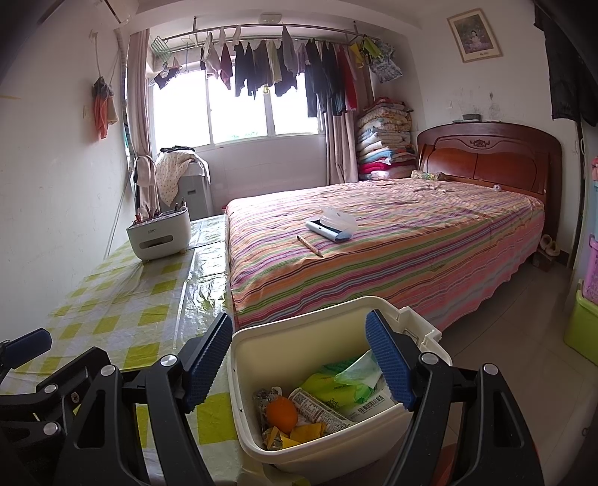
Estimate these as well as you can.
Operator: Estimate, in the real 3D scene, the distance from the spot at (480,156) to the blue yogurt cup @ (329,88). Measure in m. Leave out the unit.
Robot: No blue yogurt cup in this image
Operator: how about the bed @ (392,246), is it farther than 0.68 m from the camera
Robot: No
